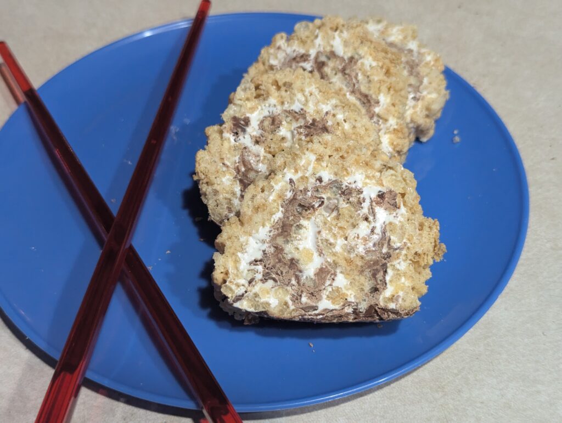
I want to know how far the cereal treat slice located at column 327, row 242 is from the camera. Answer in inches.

10.0 in

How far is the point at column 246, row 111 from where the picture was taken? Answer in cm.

27.7 cm

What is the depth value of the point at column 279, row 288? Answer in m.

0.253 m

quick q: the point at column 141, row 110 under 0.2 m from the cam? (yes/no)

no

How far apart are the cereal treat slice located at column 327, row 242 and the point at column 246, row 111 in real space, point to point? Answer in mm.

59 mm

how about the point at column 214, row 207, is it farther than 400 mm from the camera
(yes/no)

no

